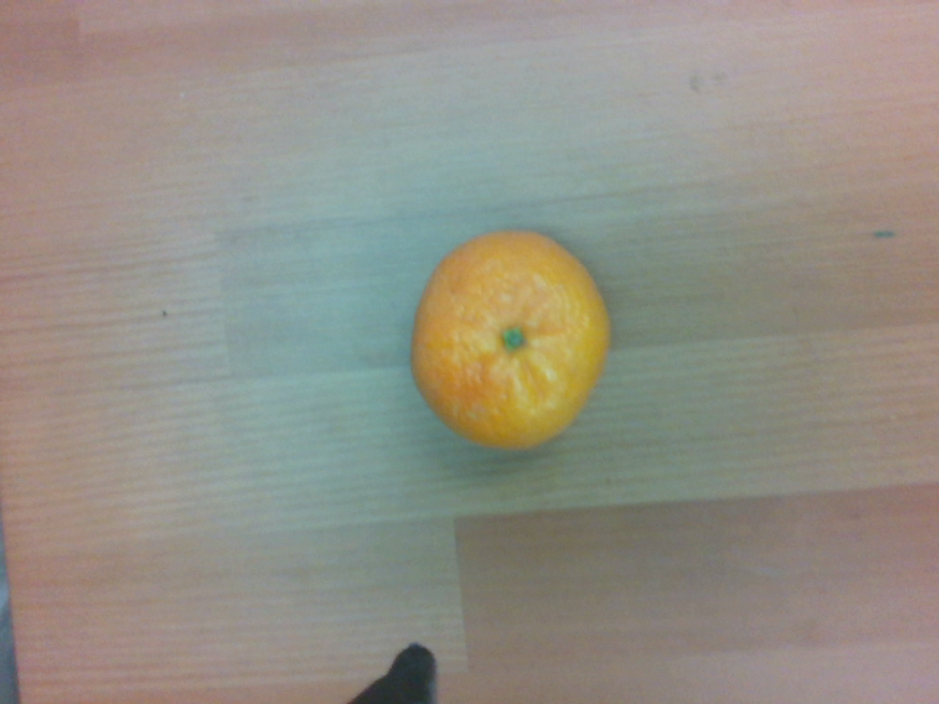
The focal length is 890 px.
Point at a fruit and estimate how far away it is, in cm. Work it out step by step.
Location: (509, 343)
Opposite edges: (461, 434), (556, 244)
Span in pixels = sqrt((556 - 461)^2 + (434 - 244)^2) = 212 px
Actual span ≈ 5.6 cm
Distance from the camera = focal length * actual span / span in pixels = 890 * 5.6 / 212 = 23.5 cm
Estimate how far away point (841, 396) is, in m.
0.260
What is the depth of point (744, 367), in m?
0.260
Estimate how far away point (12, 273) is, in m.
0.265
